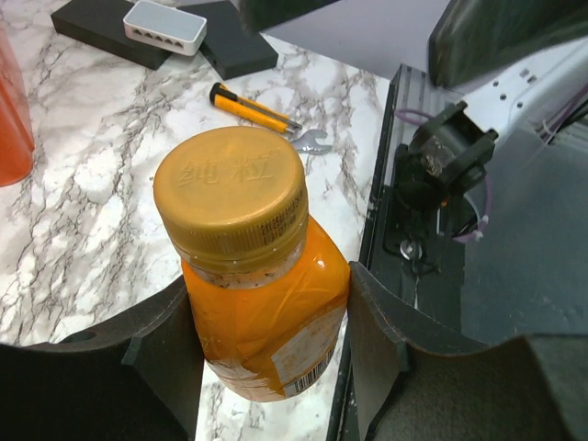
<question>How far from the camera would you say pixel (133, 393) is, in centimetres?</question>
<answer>About 7.0 cm</answer>
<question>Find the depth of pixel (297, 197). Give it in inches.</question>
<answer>About 3.5 in</answer>
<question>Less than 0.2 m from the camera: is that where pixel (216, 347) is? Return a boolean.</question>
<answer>True</answer>
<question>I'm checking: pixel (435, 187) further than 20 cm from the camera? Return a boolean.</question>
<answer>True</answer>
